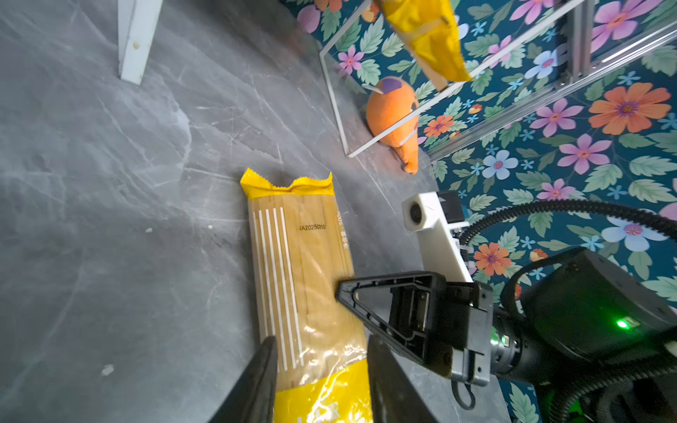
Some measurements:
From the lens, the point at (320, 307) is about 18.1 centimetres away.
From the lens, the point at (588, 50) is about 54.0 centimetres away.
From the lens, the point at (464, 290) is about 17.8 centimetres away.
From the lens, the point at (83, 32) is about 16.7 centimetres away.
